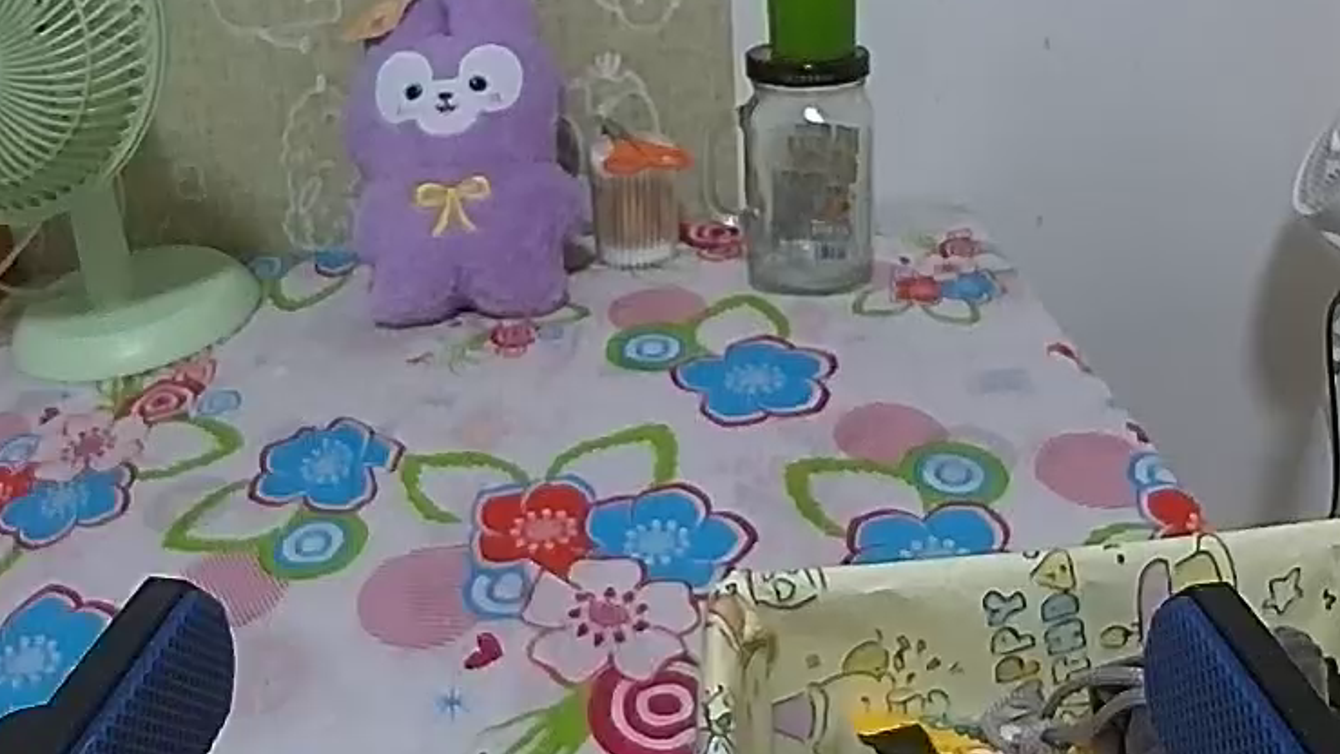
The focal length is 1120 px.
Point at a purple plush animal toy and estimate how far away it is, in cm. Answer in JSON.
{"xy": [468, 214], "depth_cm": 63.4}
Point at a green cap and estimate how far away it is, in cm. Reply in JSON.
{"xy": [809, 0], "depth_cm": 60.3}
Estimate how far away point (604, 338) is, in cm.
62.3
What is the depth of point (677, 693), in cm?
36.7
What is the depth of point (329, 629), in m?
0.40
